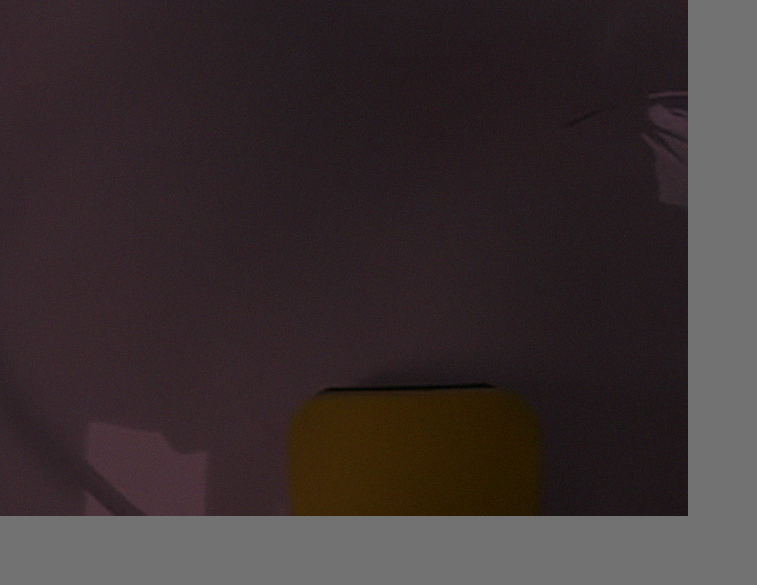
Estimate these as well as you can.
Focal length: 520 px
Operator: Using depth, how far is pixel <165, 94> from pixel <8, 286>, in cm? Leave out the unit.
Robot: 8.3
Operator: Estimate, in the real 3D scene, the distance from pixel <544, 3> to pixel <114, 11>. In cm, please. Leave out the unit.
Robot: 17.0
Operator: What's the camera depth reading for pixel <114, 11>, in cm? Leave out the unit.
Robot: 18.4
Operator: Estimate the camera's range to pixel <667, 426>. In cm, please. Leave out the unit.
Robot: 12.6
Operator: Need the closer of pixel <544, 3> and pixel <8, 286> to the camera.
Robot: pixel <8, 286>
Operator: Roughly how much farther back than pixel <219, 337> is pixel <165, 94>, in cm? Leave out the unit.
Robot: 2.6
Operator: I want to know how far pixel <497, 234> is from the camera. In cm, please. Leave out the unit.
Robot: 14.6
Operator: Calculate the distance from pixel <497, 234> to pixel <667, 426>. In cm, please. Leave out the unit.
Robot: 7.8
